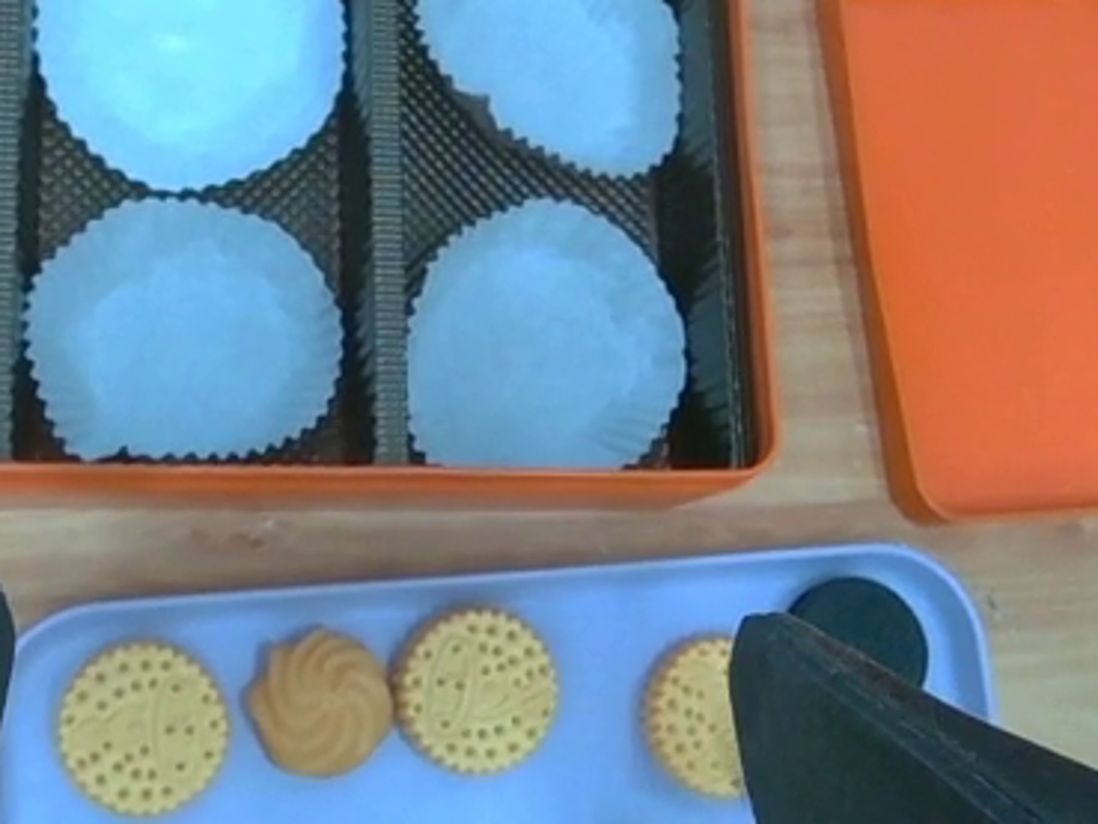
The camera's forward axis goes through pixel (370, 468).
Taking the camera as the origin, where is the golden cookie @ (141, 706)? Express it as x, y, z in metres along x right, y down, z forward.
[-0.063, 0.066, 0.354]

